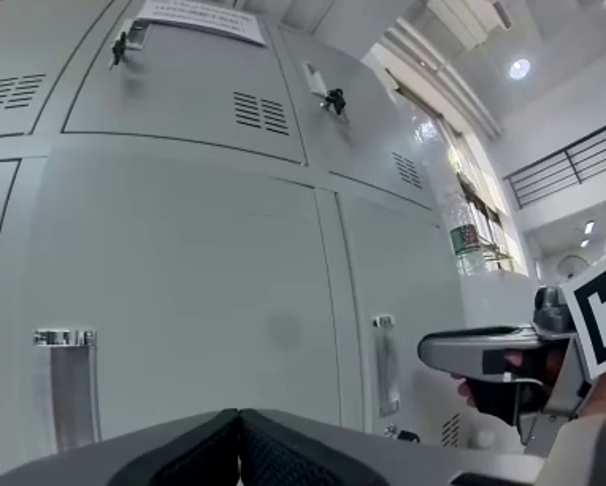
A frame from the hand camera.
Operator: depth from camera for pixel (360, 91)
Robot: 0.477 m
Operator: depth from camera for pixel (48, 445)
Robot: 0.057 m
Operator: depth from camera for pixel (306, 104)
Robot: 0.340 m
Operator: depth from camera for pixel (178, 347)
Robot: 0.136 m
Operator: depth from camera for pixel (310, 305)
Robot: 0.213 m
Operator: depth from camera for pixel (413, 421)
Robot: 0.249 m
